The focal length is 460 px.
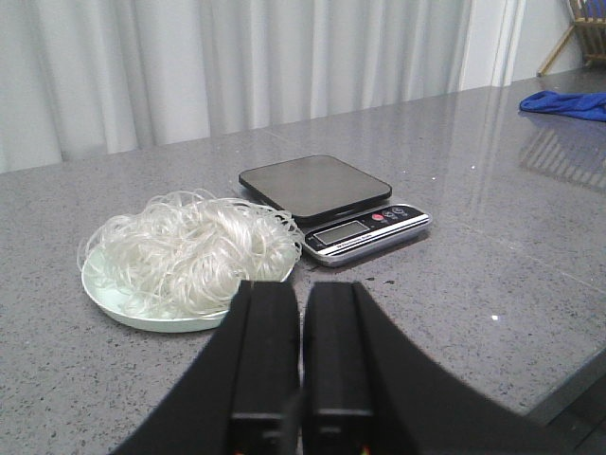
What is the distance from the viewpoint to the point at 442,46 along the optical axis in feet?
3.51

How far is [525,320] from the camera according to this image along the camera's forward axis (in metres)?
0.37

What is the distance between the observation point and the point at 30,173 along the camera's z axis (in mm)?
647

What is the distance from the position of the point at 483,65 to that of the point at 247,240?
1012 millimetres

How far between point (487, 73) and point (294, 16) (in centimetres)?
58.9

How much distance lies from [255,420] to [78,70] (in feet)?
2.34

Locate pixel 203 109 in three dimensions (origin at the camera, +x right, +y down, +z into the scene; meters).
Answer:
(-0.170, -0.163, 0.783)

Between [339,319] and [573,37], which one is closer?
[339,319]

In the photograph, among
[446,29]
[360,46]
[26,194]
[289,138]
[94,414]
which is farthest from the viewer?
[446,29]

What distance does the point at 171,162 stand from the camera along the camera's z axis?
688 millimetres

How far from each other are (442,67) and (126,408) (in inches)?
40.02

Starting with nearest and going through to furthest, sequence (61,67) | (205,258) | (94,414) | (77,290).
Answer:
1. (94,414)
2. (205,258)
3. (77,290)
4. (61,67)

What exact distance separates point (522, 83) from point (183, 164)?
0.96 meters

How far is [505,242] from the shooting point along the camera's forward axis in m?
0.48

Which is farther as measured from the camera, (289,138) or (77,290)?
(289,138)

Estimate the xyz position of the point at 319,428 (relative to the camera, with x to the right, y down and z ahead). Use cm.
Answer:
(0.3, 3.6, 7.6)

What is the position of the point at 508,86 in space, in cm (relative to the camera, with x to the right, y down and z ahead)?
(52.1, -30.4, 118.8)

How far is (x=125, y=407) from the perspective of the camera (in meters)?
0.29

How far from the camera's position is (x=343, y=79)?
0.95 m

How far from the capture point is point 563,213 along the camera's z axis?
1.780 ft

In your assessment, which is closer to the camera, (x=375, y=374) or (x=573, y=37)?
(x=375, y=374)

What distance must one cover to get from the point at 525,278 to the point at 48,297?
1.370ft

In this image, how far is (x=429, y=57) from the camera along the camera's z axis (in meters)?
1.06
